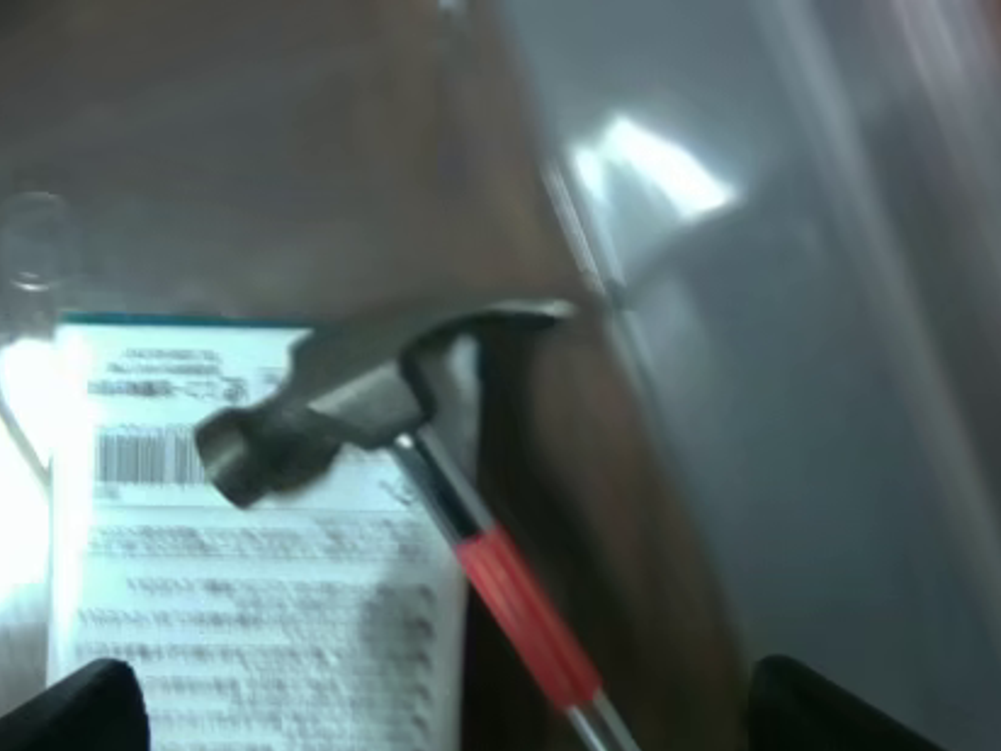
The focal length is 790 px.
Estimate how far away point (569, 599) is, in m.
0.165
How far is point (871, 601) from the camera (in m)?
0.164
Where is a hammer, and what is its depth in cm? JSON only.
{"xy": [353, 399], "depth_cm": 13.1}
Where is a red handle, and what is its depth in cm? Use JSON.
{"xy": [511, 591], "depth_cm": 12.9}
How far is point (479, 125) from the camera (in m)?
0.165
